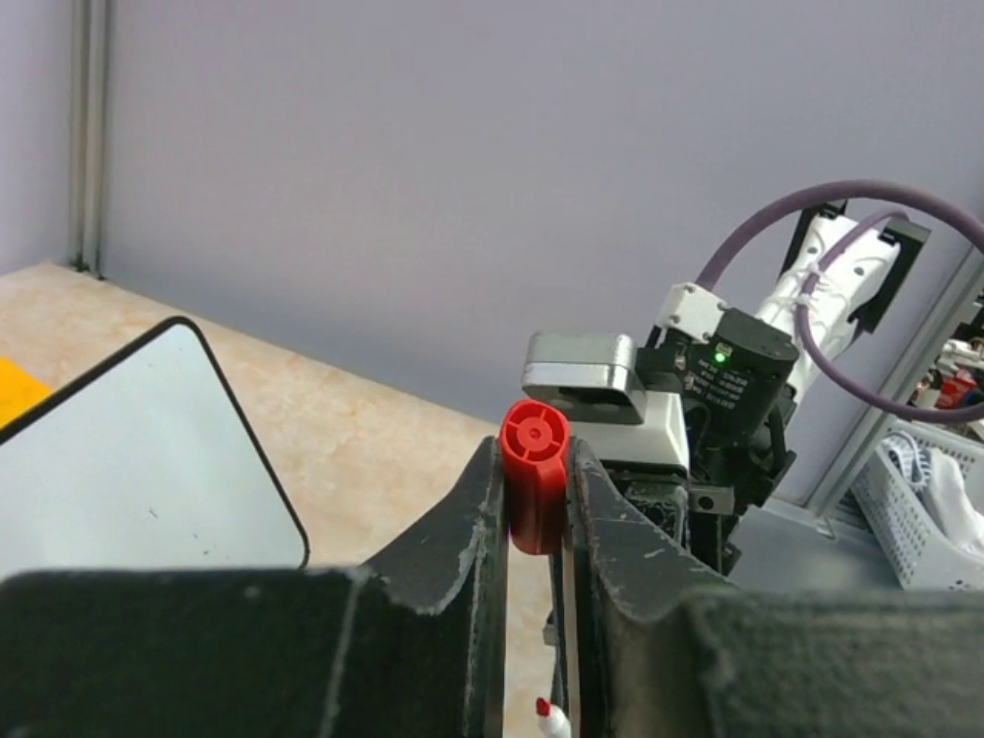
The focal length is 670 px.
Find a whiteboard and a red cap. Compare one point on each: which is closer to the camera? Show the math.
Whiteboard: at (125, 480), depth ~ 35.5 cm
Red cap: at (532, 431), depth ~ 12.4 cm
Depths: 12.4 < 35.5
Closer to the camera: red cap
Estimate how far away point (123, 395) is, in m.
0.36
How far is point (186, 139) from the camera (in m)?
0.80
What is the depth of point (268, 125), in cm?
77.6
